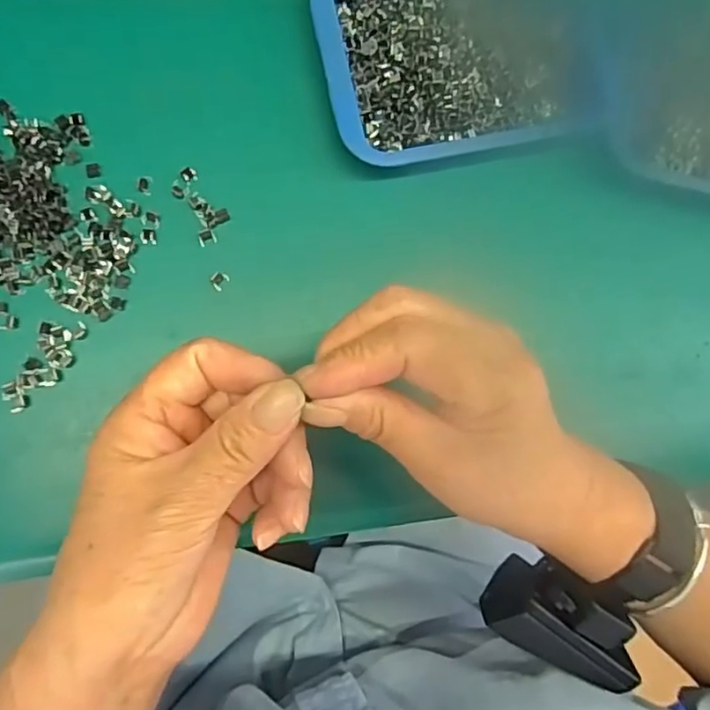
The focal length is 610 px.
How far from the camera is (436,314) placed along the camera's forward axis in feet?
0.69

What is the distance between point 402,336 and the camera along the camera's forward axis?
0.665ft

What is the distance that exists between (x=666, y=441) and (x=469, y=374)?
0.660 feet

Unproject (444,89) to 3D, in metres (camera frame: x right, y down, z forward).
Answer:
(0.047, -0.141, 0.319)

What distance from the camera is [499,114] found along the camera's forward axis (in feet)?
1.08

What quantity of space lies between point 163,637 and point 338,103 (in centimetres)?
25.1

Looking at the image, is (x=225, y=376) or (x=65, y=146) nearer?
(x=225, y=376)

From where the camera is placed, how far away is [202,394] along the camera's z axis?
0.730 feet

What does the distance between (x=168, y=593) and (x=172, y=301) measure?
0.499 feet

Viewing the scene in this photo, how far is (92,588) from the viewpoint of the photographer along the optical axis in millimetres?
194

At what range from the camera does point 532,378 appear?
20.9cm

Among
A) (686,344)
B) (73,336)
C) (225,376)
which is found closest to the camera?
(225,376)

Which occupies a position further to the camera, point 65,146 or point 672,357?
point 672,357

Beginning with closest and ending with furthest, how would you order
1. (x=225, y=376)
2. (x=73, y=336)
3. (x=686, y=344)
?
(x=225, y=376)
(x=73, y=336)
(x=686, y=344)

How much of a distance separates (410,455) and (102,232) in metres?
0.20

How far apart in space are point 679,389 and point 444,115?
0.20m

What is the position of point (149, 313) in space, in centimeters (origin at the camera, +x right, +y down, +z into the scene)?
(-10.4, -2.1, 30.7)

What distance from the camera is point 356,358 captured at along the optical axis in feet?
0.68

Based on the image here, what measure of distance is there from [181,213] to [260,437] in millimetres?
157

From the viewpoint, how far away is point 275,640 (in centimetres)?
38.9

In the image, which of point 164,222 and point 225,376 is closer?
point 225,376

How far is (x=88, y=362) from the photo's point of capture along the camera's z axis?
0.989 ft

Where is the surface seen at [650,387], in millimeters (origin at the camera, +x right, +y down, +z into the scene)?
(166, 17, 348)
